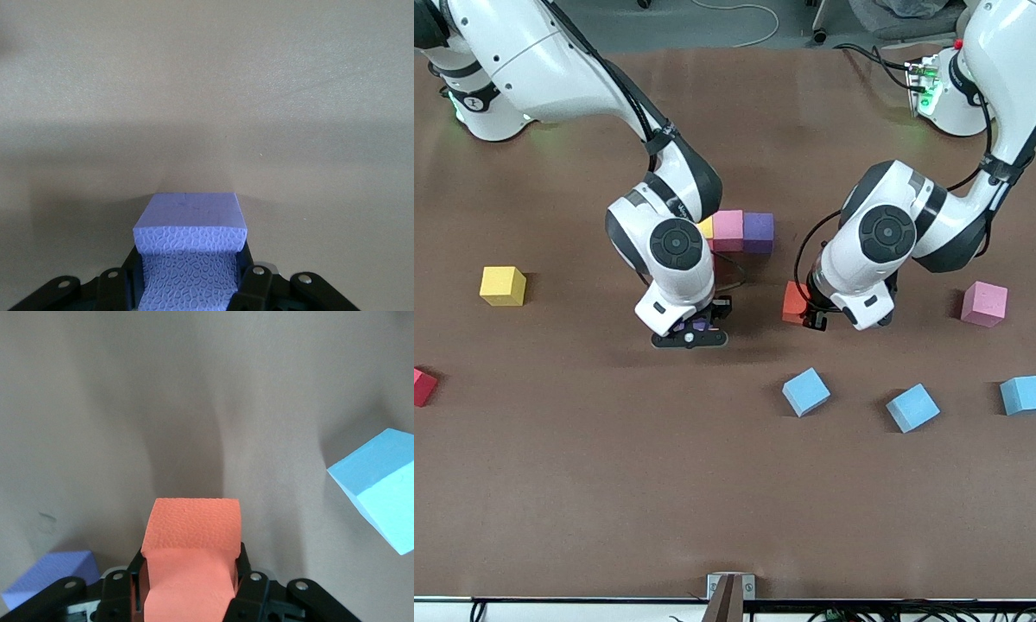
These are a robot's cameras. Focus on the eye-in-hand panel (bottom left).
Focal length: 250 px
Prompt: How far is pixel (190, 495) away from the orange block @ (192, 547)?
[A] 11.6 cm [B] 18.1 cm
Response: [A]

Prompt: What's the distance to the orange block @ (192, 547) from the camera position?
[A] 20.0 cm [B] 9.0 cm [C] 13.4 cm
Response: [C]

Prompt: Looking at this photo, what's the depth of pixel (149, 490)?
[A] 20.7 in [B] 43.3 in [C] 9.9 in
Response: [C]

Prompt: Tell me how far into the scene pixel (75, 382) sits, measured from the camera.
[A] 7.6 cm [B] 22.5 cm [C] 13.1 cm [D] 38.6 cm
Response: [B]

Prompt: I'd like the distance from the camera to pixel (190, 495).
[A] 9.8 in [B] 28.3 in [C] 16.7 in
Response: [A]

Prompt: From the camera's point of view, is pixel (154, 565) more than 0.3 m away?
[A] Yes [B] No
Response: [B]

